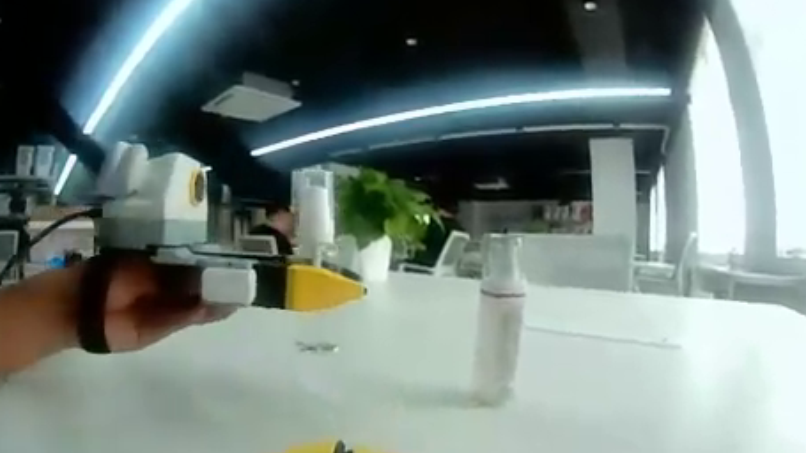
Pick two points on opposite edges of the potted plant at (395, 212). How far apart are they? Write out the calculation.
Actual size ≈ 23.1 cm
Endpoints: (352, 234), (427, 197)
Size in pixels = √((427 − 352)² + (234 − 197)²) = 84 px
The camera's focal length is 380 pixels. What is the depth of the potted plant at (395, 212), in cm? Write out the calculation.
Depth = focal length × actual size / size in pixels = 380 × 23.1 / 84 = 104.5 cm
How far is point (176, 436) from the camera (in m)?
0.19
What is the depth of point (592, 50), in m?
2.51
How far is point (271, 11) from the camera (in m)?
2.46
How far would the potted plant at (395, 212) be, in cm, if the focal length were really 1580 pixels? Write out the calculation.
Depth = focal length × actual size / size in pixels = 1580 × 23.1 / 84 = 434.5 cm
